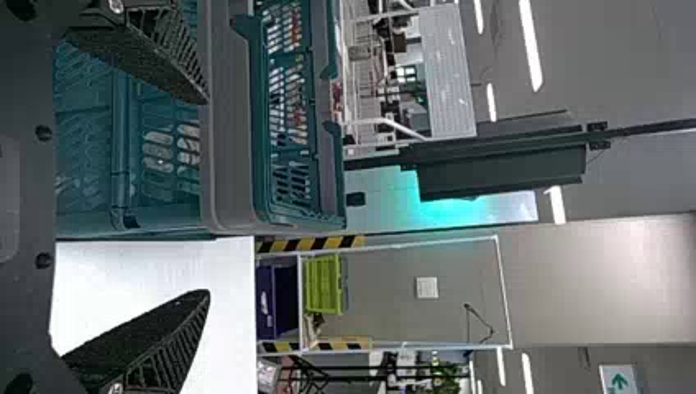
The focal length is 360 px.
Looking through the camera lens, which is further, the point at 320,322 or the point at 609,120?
the point at 609,120

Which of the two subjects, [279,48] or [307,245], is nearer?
[279,48]

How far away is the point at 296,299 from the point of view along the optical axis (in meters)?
2.123

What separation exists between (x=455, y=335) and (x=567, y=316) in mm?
633

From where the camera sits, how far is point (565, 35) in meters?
3.367

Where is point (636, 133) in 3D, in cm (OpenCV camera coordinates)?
(112.4, -24.5, 140.4)

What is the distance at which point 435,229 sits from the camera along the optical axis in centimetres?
228.8

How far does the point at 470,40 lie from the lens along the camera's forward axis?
23.394ft

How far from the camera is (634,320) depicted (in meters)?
1.939

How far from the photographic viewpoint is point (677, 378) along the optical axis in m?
2.232

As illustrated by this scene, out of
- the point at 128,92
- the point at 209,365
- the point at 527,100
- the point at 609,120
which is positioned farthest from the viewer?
the point at 527,100

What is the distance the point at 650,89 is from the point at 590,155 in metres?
0.889

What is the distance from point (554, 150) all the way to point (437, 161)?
0.488 m

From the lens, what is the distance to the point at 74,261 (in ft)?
1.267

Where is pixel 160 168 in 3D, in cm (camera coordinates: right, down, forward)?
(-17.7, -2.5, 32.4)

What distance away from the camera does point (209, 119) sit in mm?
302

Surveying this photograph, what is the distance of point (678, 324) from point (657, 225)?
1.735 feet

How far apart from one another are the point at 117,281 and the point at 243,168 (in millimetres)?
282

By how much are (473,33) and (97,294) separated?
781.1 centimetres

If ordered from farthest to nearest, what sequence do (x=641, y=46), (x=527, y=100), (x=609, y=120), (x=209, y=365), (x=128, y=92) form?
(x=527, y=100) → (x=609, y=120) → (x=641, y=46) → (x=209, y=365) → (x=128, y=92)

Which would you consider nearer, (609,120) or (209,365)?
(209,365)

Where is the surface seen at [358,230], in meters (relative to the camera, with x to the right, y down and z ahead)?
(0.035, 0.234, 2.374)

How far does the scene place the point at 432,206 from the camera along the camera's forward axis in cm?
231.9
